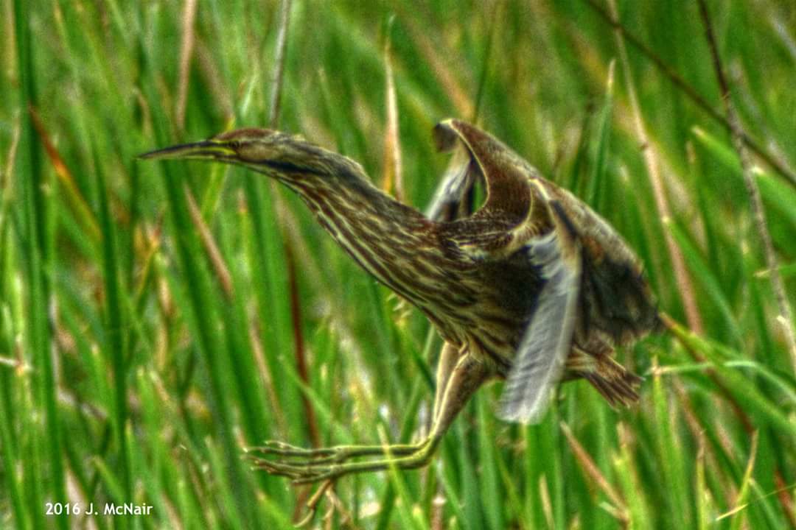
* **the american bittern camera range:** 2.2 meters
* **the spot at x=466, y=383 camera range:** 2.2 meters
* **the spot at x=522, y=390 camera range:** 2.0 meters
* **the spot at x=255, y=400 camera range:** 3.0 meters
